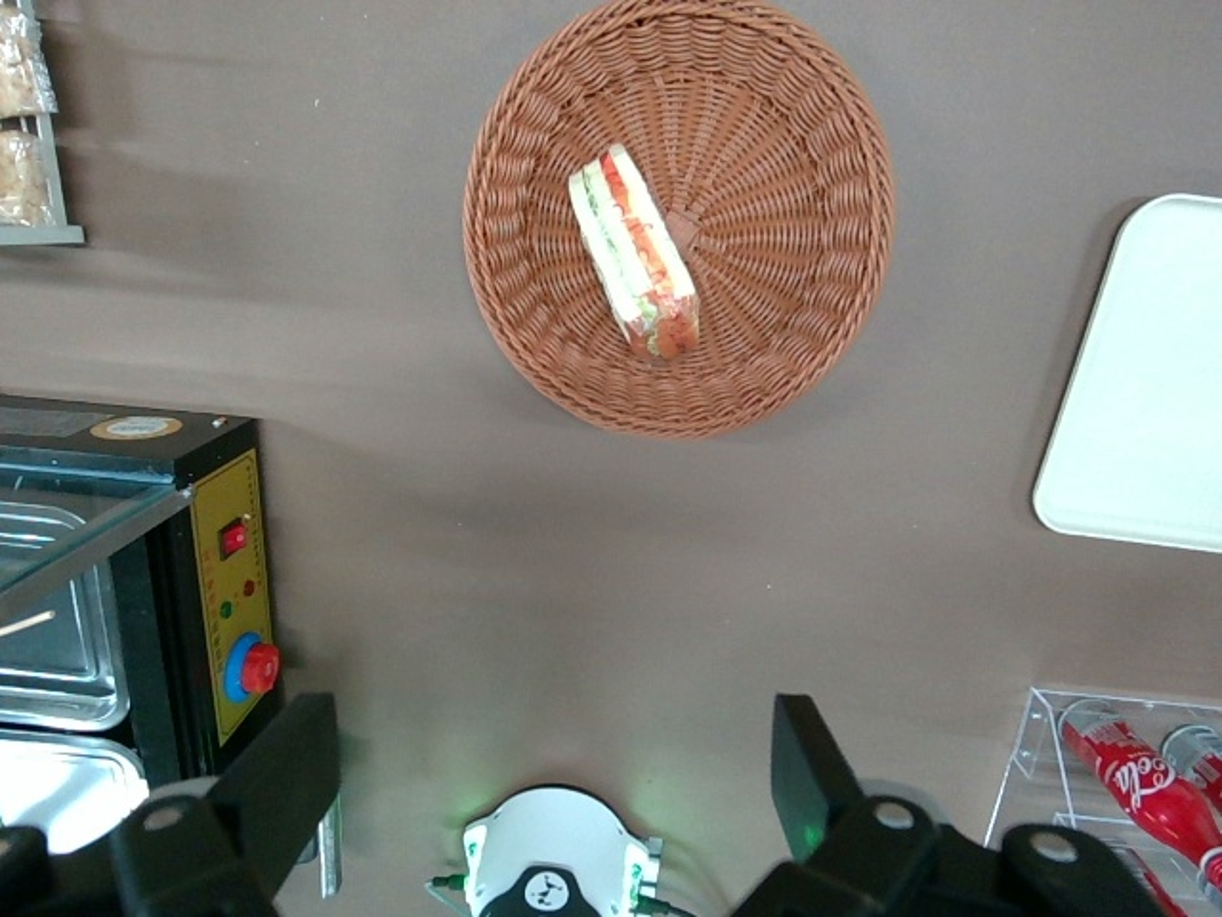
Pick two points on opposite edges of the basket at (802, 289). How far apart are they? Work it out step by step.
True span ≈ 29.2 cm
Edge pixels: (463, 218), (894, 218)
Span in the image = 894 - 463 = 431 px
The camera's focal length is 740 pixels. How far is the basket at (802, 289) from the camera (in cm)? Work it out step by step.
Distance from the camera = focal length · true span / span in the image = 740 · 29.2 / 431 = 50.1 cm
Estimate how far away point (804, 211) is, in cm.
53.6
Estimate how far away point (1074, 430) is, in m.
0.585
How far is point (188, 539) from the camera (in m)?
0.532
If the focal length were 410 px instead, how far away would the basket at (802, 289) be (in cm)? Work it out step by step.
Distance from the camera = focal length · true span / span in the image = 410 · 29.2 / 431 = 27.8 cm
